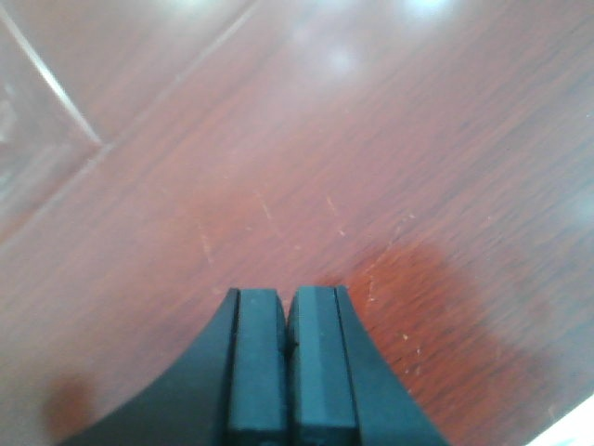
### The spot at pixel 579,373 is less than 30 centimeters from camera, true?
yes

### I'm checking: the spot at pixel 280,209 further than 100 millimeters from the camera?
yes

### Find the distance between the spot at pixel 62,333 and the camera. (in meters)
0.214 meters

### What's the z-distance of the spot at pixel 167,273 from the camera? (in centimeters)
21.1 centimeters

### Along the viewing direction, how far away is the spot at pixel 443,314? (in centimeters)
18.3 centimeters

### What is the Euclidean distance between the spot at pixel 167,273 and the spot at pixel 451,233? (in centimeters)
12.5 centimeters

